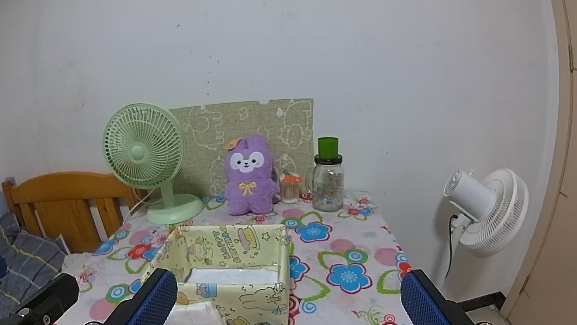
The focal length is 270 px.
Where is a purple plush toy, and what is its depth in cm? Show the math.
Pixel: (247, 175)
Endpoints: (224, 176), (275, 173)
Span in the image = sqrt((275 - 224)^2 + (176 - 173)^2) = 51 px
Real span ≈ 14.1 cm
Distance = focal length * real span / span in the image = 270 * 14.1 / 51 = 74.6 cm
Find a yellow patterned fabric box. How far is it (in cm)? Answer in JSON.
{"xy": [230, 267], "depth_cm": 47.0}
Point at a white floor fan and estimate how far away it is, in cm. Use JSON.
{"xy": [488, 210], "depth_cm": 63.7}
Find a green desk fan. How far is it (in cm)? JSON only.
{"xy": [145, 157], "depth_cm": 55.9}
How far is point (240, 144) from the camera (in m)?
0.747
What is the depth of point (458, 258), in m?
0.956
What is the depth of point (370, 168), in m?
0.811
